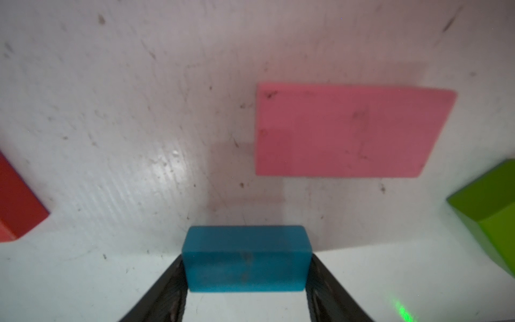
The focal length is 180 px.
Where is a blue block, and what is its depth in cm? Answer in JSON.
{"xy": [236, 258], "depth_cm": 8.5}
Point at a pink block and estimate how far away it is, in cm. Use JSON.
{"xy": [330, 131], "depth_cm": 5.9}
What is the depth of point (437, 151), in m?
0.078
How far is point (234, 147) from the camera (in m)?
0.076
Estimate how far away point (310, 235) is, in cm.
9.8
